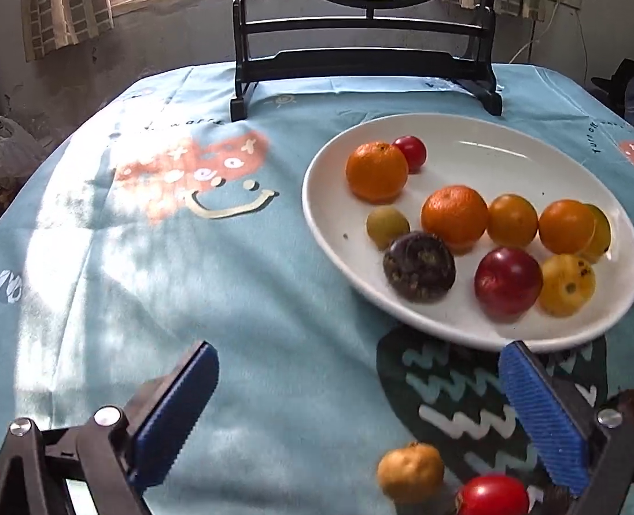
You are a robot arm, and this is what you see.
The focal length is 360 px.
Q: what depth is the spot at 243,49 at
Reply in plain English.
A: I'd estimate 401 millimeters.
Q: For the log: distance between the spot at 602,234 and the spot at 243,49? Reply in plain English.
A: Approximately 447 millimeters.
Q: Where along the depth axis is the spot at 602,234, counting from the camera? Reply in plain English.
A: That's 189 millimeters.
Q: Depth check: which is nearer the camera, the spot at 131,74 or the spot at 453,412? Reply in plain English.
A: The spot at 453,412 is in front.
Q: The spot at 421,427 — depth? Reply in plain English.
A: Estimated at 151 millimeters.
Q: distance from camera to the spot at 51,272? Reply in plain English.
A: About 222 millimeters.
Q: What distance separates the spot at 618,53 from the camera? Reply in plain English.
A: It's roughly 837 millimeters from the lens.
